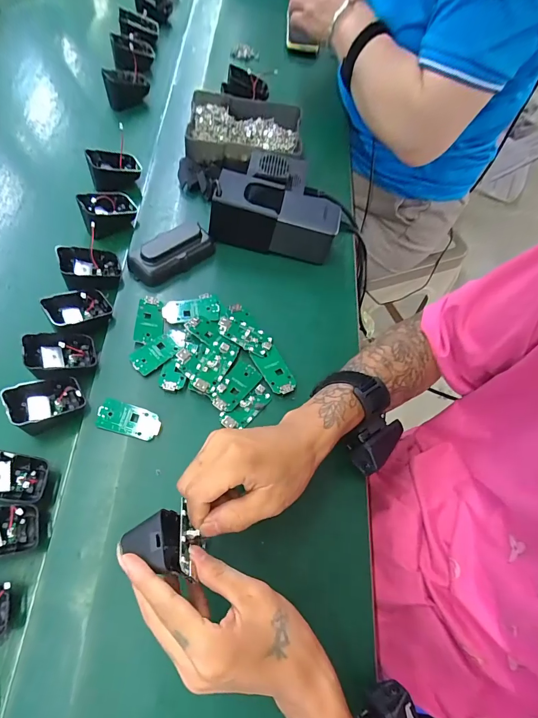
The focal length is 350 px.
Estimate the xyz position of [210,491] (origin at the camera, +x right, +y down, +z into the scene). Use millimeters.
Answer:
(-43, 97, 230)

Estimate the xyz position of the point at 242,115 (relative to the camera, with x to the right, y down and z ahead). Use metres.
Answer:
(-0.053, -0.342, 0.616)

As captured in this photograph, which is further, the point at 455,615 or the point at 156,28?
the point at 156,28

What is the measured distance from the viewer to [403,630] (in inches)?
13.63

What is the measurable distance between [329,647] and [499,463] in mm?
225

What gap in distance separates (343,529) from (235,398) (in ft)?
0.572

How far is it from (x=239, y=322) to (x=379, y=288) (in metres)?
0.564

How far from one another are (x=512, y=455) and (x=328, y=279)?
293 mm

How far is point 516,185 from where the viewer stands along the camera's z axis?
2.008 meters

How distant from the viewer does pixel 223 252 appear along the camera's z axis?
1.626 feet

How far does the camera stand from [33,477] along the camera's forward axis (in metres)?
0.288

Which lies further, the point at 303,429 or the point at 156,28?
the point at 156,28

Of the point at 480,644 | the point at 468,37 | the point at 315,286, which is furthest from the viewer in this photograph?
the point at 468,37

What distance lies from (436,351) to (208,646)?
332mm

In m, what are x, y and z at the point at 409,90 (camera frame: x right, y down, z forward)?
(0.174, -0.338, 0.594)

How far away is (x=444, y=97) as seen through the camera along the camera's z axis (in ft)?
1.916

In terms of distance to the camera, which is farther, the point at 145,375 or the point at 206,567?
the point at 145,375

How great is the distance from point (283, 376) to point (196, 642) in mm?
275

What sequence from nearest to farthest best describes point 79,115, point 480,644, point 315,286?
1. point 480,644
2. point 315,286
3. point 79,115

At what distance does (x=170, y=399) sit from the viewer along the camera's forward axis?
0.360 m

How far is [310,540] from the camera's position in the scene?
0.320 m

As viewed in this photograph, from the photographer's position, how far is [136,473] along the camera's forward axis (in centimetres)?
31.2

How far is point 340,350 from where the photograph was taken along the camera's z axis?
43.6 cm
